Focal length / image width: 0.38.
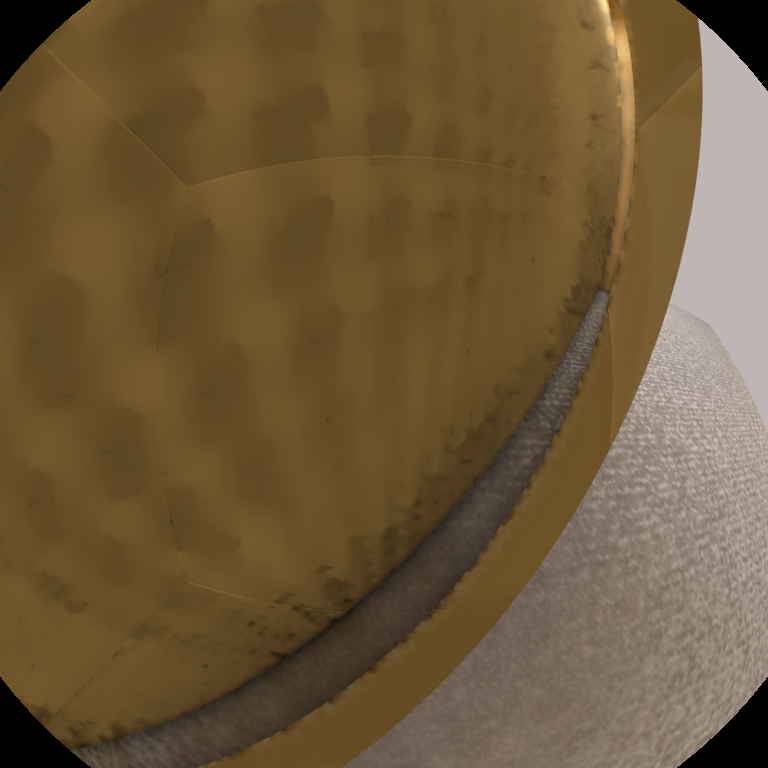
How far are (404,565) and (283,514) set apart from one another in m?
0.312

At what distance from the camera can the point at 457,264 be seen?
0.138 meters

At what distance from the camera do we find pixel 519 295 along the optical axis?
0.230m

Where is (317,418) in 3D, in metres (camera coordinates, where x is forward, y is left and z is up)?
(0.113, 0.026, -0.014)

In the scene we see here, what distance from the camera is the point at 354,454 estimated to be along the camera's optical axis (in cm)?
14.4

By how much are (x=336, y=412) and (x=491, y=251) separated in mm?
134

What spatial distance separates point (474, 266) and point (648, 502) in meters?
0.598

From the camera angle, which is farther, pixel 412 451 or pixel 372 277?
pixel 412 451

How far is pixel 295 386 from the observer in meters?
0.098

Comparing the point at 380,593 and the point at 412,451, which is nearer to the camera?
the point at 412,451

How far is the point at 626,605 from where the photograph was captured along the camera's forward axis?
238 millimetres

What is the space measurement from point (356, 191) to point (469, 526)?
44.7cm

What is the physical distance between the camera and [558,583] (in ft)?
0.988

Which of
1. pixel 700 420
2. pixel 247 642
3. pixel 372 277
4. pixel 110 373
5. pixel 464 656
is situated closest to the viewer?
pixel 464 656

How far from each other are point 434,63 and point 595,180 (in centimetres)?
57.6

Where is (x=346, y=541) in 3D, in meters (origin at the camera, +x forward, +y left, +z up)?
(0.186, 0.027, -0.113)

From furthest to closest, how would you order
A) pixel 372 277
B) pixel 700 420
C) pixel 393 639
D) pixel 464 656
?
pixel 700 420 → pixel 393 639 → pixel 372 277 → pixel 464 656

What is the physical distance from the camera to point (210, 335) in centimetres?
6.7

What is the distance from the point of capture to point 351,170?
73mm

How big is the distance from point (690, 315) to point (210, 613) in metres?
2.834

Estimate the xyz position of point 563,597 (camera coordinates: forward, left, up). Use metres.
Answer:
(0.282, -0.258, -0.307)

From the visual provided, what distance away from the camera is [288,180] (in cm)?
6.2

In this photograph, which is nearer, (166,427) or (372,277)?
(166,427)
